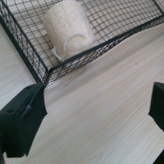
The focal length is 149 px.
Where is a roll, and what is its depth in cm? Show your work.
Position in the image: (70, 28)
Opposite edges: (49, 36), (88, 19)
Size in pixels = sqrt((88 - 49)^2 + (36 - 19)^2) = 43 px
Physical size ≈ 5.9 cm
Depth = focal length * physical size / size in pixels = 149 * 5.9 / 43 = 20.4 cm
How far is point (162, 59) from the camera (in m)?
0.327
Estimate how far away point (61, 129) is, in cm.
21.3
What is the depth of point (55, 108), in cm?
21.9
